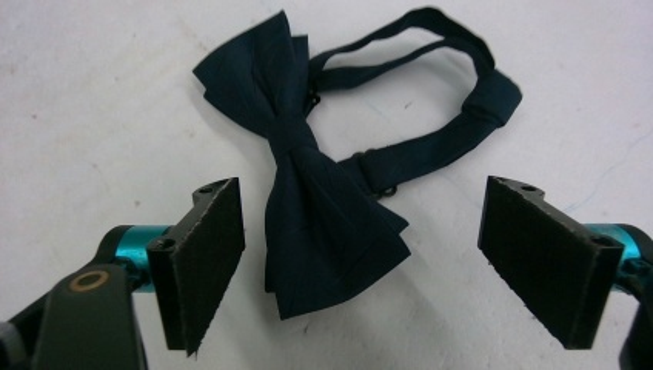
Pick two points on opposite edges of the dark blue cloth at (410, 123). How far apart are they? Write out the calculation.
Physical span: about 9.7 cm
Edges: (278, 168), (516, 89)
Span in pixels = sqrt((516 - 278)^2 + (168 - 89)^2) = 251 px
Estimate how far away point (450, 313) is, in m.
0.116
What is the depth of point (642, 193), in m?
0.130
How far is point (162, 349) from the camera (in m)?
0.114
